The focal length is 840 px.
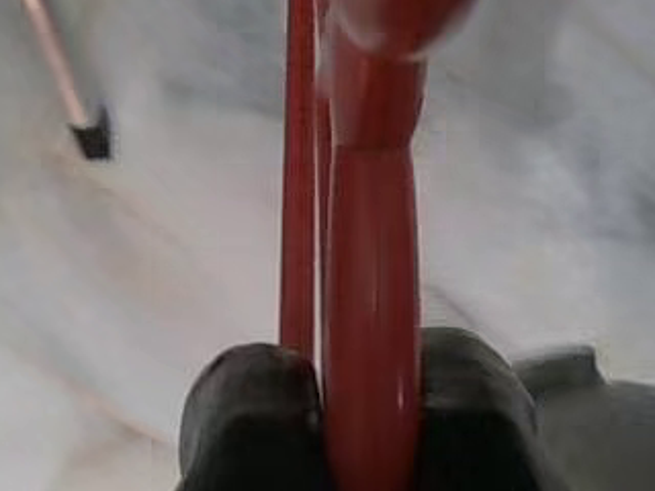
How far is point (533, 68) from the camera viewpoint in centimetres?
61.1

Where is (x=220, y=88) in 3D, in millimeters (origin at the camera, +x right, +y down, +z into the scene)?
(-79, -112, 615)

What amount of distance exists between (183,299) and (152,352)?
0.155 ft

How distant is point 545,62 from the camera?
611mm

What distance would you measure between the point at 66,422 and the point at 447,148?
0.353 metres

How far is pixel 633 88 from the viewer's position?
23.92 inches

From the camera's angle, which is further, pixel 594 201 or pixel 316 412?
pixel 594 201

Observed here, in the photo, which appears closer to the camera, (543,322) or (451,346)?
(451,346)

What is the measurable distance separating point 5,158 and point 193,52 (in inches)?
6.51

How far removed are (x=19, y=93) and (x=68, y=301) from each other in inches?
6.33

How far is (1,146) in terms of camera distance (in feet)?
2.074

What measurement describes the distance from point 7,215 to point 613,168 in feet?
1.469

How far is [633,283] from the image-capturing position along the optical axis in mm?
602

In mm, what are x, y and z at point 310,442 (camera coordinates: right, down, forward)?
(-1, 17, 69)

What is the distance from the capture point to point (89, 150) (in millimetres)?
619

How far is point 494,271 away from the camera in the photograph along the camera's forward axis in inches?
23.88

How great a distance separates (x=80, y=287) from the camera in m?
0.625

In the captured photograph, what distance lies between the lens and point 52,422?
0.628 m

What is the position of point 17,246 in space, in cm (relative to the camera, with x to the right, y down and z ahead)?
(-23.8, 0.1, 63.1)

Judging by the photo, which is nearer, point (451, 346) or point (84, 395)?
point (451, 346)

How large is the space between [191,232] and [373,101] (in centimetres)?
55.7
